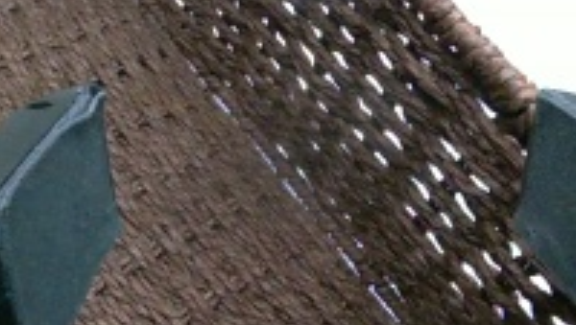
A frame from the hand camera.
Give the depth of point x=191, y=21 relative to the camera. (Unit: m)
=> 0.256 m
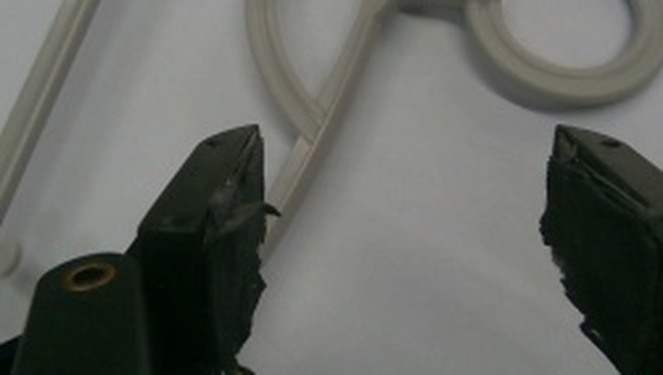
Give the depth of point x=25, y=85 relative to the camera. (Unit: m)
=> 0.200 m
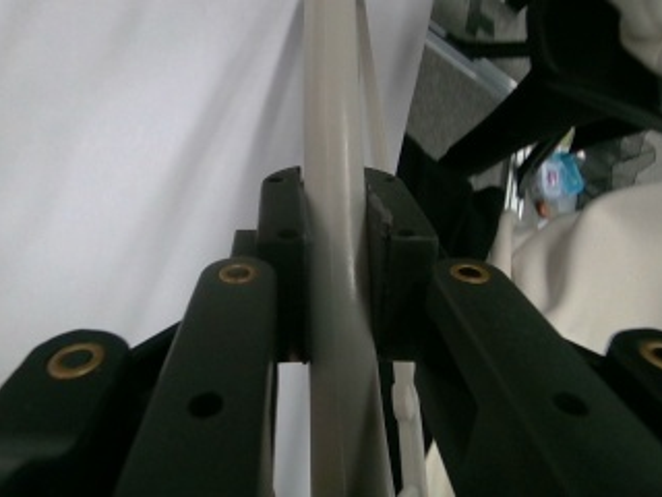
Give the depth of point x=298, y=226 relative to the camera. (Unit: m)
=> 0.092 m
